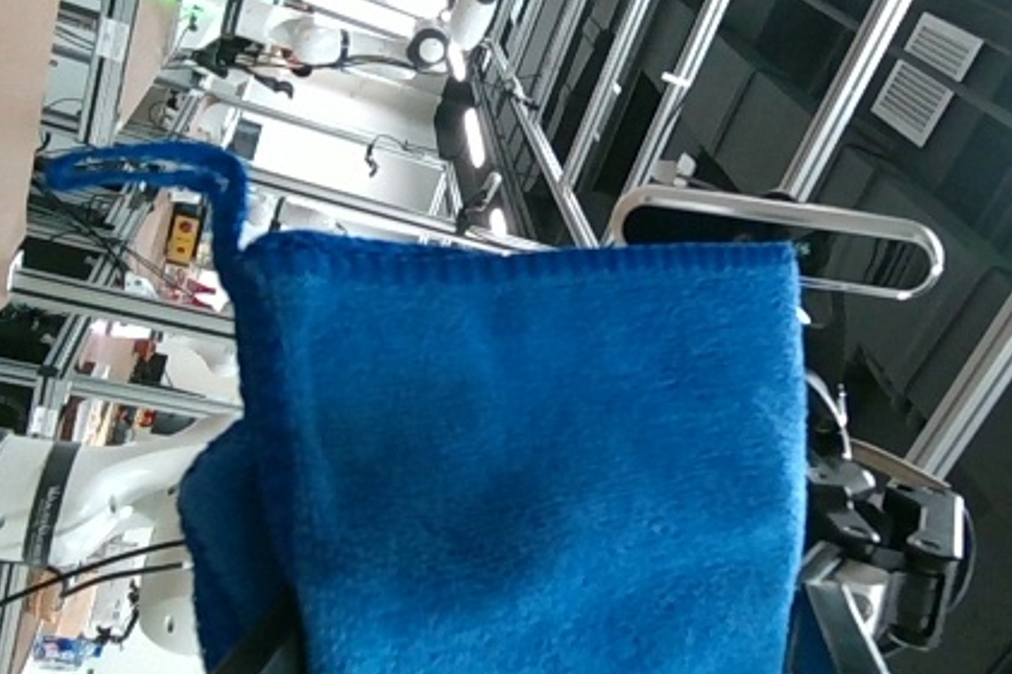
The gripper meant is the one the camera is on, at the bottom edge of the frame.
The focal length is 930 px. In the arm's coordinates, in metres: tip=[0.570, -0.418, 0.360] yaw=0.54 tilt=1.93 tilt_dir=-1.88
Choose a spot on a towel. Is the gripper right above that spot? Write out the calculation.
Towel: at (521, 528)
Spot straight below the gripper: (218, 615)
Gap right in the image ≈ 0.022 m
Gap up in the image ≈ -0.012 m (as if seen from straight overhead; perspective puts the point's pixel above the landing spot)
Image right, in the arm's axes = (cos(yaw), sin(yaw)) = (cos(0.54), sin(0.54)) = (0.858, 0.514)
Image up, in the arm's axes = (-sin(yaw), cos(yaw)) = (-0.514, 0.858)
Move = gap right × image right + gap up × image up = 0.022 × (0.858, 0.514) + (-0.012) × (-0.514, 0.858) = (0.025, 0.001) m
Target = tip + move = (0.570, -0.418) + (0.025, 0.001) = (0.595, -0.417) m
Distance to move = √(0.025² + 0.001²) = 0.025 m
Lined up (within 0.02 m)? 0.025 ≥ 0.02, so no
